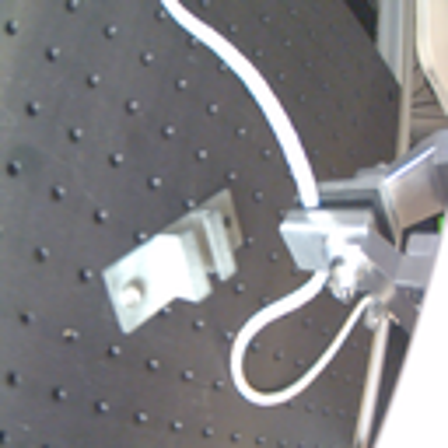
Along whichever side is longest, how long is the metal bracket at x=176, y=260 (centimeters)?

8.6 centimeters

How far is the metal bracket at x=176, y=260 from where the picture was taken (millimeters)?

193 millimeters

